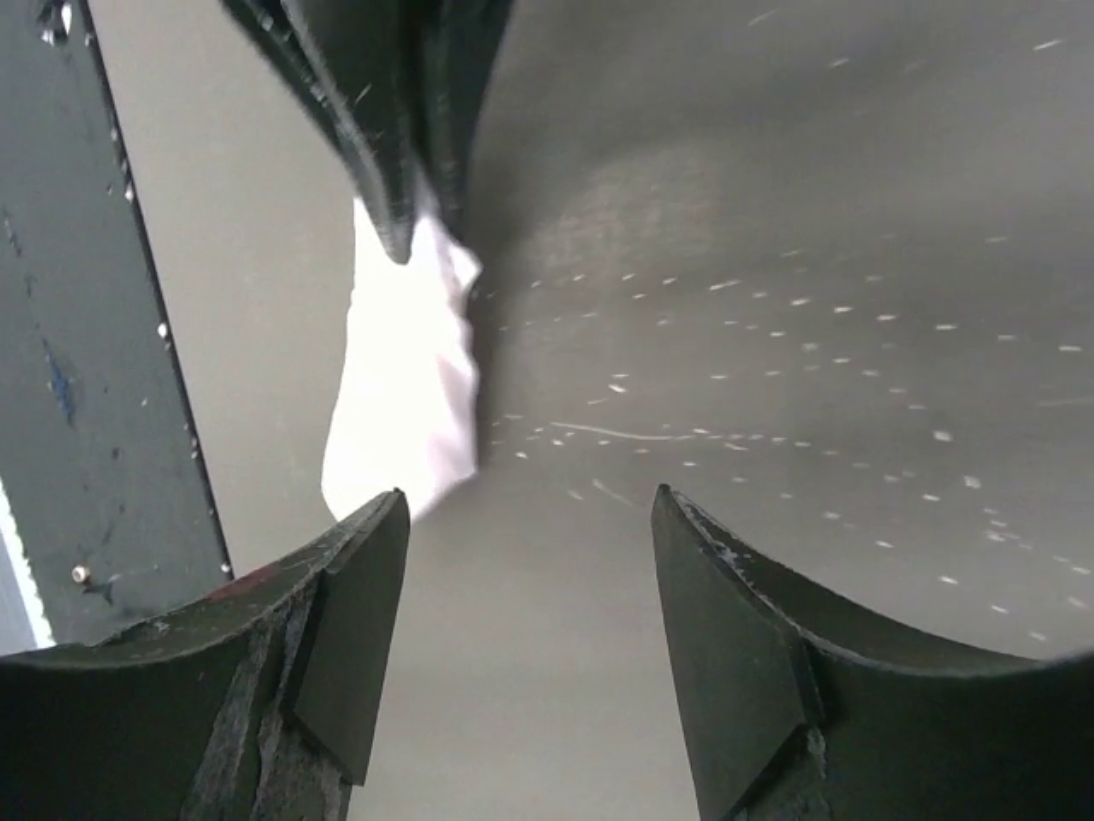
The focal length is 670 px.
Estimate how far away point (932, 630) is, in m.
0.20
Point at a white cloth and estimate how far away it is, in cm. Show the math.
Position in the image: (404, 409)
Edges: (347, 349), (468, 352)
Apparent span = √((468 - 347)² + (352 - 349)²) = 121 px
Actual span ≈ 3.8 cm
Depth = focal length × actual span / apparent span = 670 × 3.8 / 121 = 21.0 cm
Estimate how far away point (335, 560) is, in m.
0.10
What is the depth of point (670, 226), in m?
0.20
